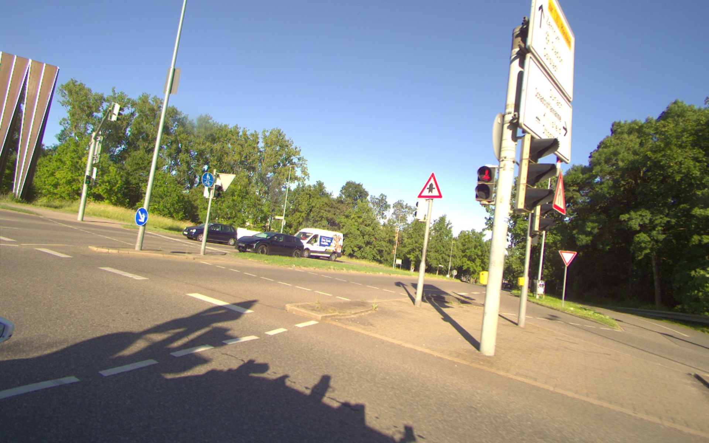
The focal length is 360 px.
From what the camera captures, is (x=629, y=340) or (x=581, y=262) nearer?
(x=629, y=340)

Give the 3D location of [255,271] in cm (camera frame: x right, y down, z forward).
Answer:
(-346, 132, 1251)

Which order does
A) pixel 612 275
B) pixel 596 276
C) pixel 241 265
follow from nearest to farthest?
pixel 241 265 < pixel 612 275 < pixel 596 276

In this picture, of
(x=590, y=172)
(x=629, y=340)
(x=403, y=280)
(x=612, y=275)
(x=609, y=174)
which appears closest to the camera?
(x=629, y=340)

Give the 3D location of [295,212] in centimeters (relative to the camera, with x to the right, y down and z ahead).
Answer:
(-1241, -381, 7459)

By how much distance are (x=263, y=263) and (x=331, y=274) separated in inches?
122

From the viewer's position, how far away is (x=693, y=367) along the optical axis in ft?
24.6

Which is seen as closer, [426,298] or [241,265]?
[426,298]

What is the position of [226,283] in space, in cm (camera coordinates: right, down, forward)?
(-313, 121, 882)

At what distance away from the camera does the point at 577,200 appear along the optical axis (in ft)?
82.1

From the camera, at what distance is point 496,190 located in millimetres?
5770

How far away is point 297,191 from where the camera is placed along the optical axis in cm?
7457

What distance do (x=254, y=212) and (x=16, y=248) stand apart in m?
60.7

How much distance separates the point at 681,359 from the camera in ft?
28.2

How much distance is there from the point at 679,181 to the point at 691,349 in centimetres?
1136

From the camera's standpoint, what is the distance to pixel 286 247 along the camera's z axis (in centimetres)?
2208

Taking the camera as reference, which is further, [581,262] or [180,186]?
[180,186]

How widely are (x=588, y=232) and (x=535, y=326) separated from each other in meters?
16.8

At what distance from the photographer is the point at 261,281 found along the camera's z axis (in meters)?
10.1

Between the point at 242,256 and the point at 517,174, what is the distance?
47.2ft

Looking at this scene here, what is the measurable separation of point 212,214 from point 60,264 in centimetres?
6128

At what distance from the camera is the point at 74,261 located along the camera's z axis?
8.62 meters

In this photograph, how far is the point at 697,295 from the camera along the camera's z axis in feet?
55.2
